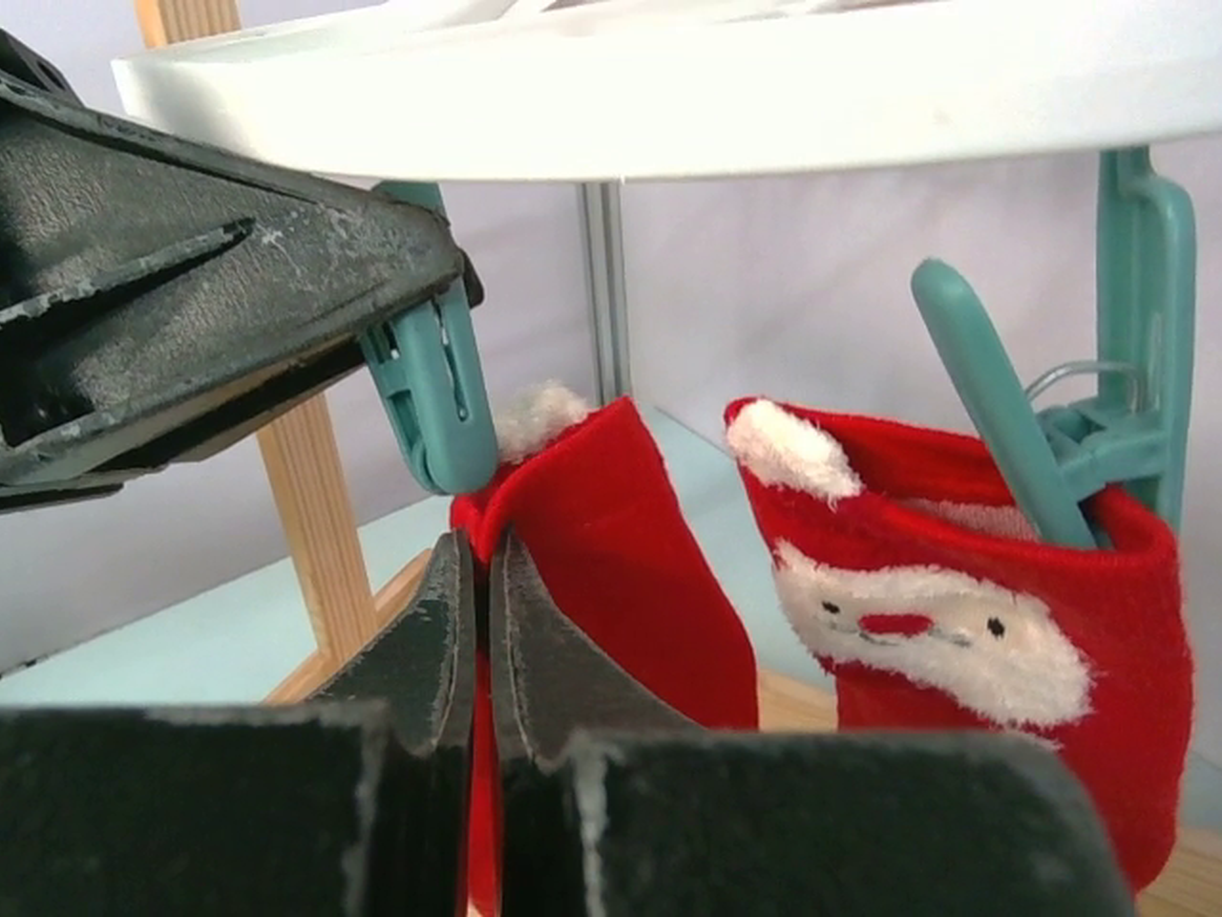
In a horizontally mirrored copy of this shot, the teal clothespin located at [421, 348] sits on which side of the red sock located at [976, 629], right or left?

right

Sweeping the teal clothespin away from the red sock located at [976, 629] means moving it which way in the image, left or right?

left

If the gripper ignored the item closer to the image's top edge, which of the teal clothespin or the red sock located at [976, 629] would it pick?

the red sock

